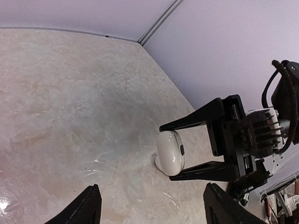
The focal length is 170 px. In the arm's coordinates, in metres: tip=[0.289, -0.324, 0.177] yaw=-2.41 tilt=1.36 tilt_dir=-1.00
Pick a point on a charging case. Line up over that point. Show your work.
Charging case: at (170, 153)
Going straight down, the gripper lands at: (78, 220)
Gap right in the picture ~ 0.047 m
Gap up in the picture ~ 0.065 m
Picture right, in the arm's axes = (cos(yaw), sin(yaw)) = (cos(-2.41), sin(-2.41)) = (-0.744, -0.668)
Picture up, in the arm's axes = (-sin(yaw), cos(yaw)) = (0.668, -0.744)
Move = gap right * picture right + gap up * picture up = 0.047 * (-0.744, -0.668) + 0.065 * (0.668, -0.744) = (0.008, -0.080) m
New position = tip + move = (0.289, -0.324) + (0.008, -0.080) = (0.297, -0.404) m
Length of the move = sqrt(0.008**2 + (-0.080)**2) = 0.080 m
Lined up before the move (within 0.02 m)? 0.080 >= 0.02, so no
